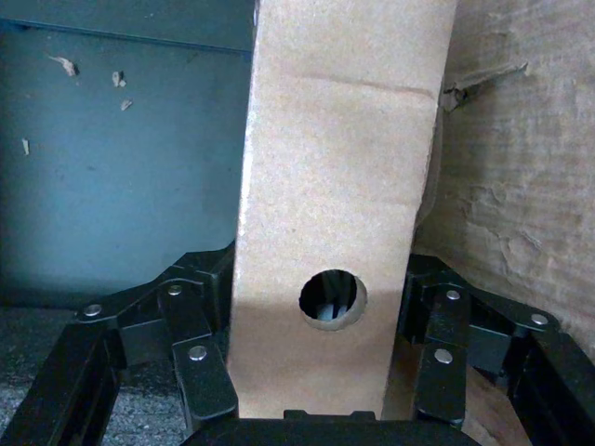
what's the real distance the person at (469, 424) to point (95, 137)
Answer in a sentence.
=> I'd need a view that shows the person, and this one doesn't.
Give a pixel on a cardboard box, and its distance along the optical axis in centimeters.
=> (336, 185), 11.7 centimetres
